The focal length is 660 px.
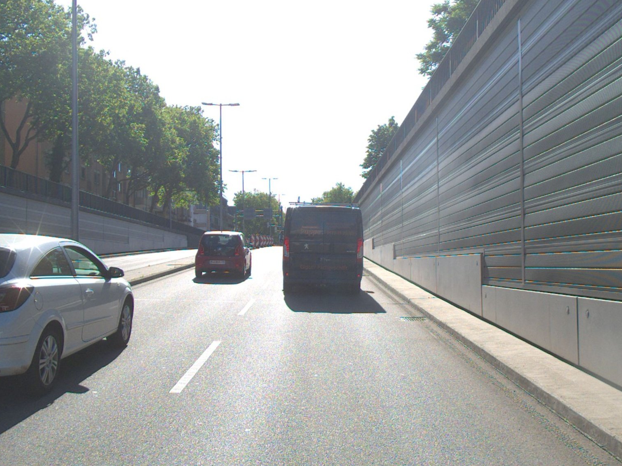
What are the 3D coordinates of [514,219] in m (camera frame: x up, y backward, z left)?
(0.19, -9.30, -2.88)

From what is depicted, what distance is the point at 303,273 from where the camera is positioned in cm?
1605

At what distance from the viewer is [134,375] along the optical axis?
717cm

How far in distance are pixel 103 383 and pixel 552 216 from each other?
5.35 m

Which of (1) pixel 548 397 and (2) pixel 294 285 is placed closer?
(1) pixel 548 397

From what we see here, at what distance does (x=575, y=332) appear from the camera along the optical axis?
713cm

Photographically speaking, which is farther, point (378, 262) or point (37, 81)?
point (37, 81)

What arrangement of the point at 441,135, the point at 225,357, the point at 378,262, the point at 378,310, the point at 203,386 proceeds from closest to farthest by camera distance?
the point at 203,386 < the point at 225,357 < the point at 378,310 < the point at 441,135 < the point at 378,262

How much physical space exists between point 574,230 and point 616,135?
1329 millimetres

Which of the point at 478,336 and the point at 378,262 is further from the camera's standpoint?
the point at 378,262

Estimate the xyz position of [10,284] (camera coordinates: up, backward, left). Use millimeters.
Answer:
(-404, -5481, 2463)

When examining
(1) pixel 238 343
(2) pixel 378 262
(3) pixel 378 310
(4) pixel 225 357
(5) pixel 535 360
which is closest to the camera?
(5) pixel 535 360

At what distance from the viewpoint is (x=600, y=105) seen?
6525 mm

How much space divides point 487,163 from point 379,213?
17.3 meters

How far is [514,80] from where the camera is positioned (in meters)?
9.27

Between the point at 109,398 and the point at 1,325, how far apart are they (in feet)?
4.15

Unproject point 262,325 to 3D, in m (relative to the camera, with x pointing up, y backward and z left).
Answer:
(-1.47, -11.04, 0.81)

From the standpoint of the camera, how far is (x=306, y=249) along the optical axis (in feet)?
52.6

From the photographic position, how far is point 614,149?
20.5 ft

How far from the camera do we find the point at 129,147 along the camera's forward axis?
58.7 m

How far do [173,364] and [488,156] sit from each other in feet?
19.6

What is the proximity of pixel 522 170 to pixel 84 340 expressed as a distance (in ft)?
19.5

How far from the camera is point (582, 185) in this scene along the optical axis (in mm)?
7023
